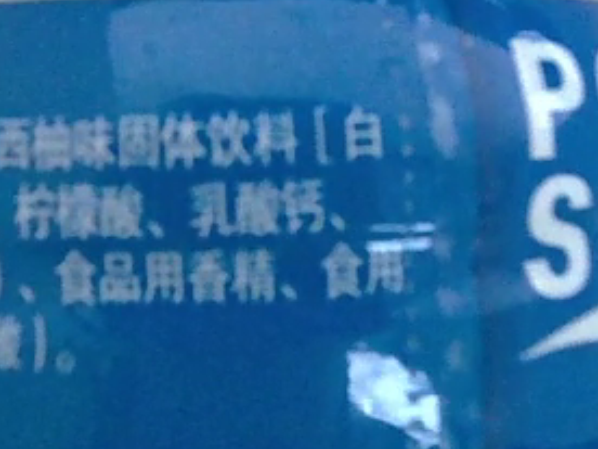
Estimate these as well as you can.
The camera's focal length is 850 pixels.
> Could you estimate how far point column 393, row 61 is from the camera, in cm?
That's 5.8 cm.
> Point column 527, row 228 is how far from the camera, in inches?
Around 2.5 in.
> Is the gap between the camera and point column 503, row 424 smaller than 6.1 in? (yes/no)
yes
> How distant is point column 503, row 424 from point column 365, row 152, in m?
Around 0.022 m, point to point.
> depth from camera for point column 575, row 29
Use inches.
2.6 in, roughly.
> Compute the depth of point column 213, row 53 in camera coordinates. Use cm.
Roughly 5.6 cm.
